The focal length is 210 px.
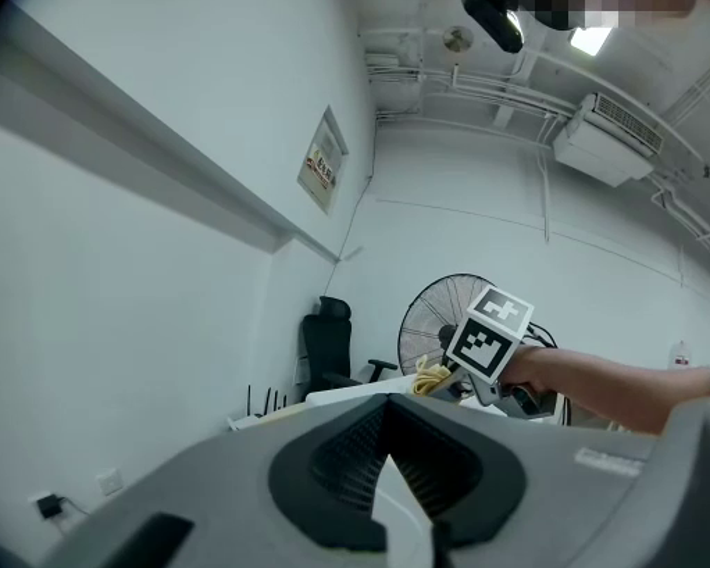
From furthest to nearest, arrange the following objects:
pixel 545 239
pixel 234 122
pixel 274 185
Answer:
pixel 545 239
pixel 274 185
pixel 234 122

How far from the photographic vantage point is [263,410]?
1055 mm

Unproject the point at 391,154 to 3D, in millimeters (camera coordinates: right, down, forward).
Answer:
(322, -1257, 1828)

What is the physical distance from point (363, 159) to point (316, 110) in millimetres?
805

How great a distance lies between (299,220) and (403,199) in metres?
1.07

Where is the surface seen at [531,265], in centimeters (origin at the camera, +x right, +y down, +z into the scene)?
(148.9, -17.0, 141.1)

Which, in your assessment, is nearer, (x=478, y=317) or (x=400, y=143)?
(x=478, y=317)

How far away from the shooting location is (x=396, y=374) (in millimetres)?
1519

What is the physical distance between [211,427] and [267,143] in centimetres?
128.1

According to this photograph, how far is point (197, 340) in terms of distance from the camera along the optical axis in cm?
75.8

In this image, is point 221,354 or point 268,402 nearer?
point 221,354

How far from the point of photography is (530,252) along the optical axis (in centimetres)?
142.7

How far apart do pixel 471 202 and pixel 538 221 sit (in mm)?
665

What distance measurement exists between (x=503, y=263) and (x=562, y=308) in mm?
699

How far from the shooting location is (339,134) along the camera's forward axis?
4.060 feet

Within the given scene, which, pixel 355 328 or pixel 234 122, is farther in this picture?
pixel 355 328

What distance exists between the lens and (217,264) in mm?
822

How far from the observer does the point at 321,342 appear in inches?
54.53

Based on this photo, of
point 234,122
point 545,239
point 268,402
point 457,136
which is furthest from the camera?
point 457,136

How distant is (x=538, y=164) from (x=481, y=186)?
2.425 feet

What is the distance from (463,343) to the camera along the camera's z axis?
20.6 centimetres

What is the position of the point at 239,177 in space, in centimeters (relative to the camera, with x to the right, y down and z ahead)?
(-41.8, -38.1, 67.1)

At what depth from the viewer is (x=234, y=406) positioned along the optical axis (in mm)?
952
